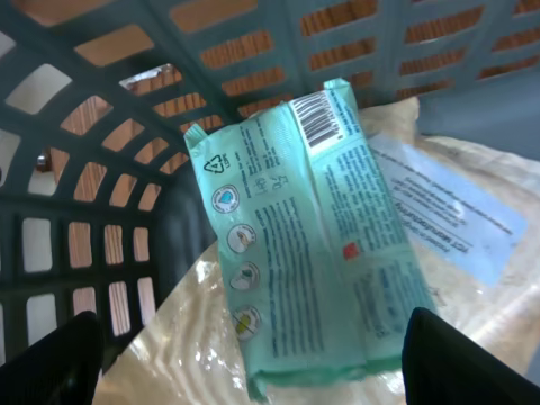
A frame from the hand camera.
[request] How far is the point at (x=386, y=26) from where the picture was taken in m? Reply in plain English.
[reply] Around 0.132 m.
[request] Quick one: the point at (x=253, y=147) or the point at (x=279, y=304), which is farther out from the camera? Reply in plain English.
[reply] The point at (x=253, y=147) lies farther out.
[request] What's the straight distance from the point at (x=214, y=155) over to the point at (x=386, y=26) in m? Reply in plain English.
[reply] Looks like 0.083 m.
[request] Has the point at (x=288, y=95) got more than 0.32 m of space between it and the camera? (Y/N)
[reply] N
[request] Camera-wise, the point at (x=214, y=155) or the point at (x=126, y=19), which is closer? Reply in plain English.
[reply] That would be the point at (x=126, y=19).
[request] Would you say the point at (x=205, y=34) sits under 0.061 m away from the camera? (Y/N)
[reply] N
